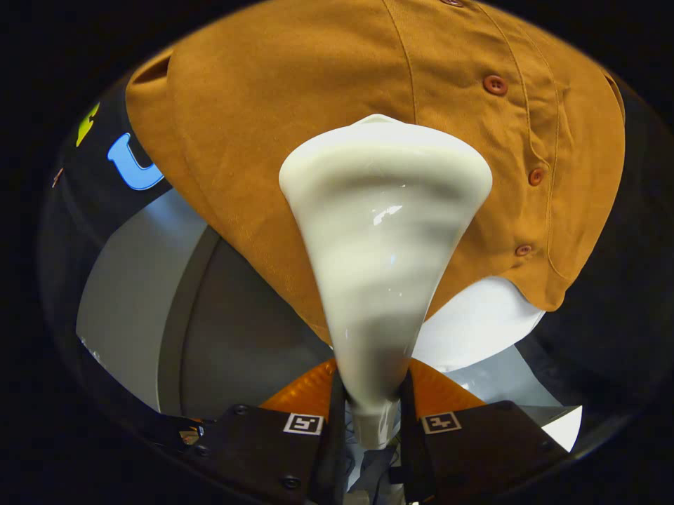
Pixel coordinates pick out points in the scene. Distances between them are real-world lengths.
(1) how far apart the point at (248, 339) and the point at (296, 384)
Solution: 0.078 meters.
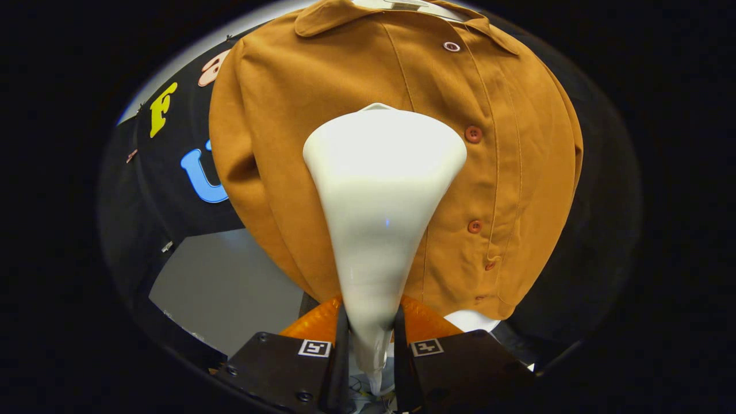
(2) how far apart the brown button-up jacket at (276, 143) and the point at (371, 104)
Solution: 0.078 meters.
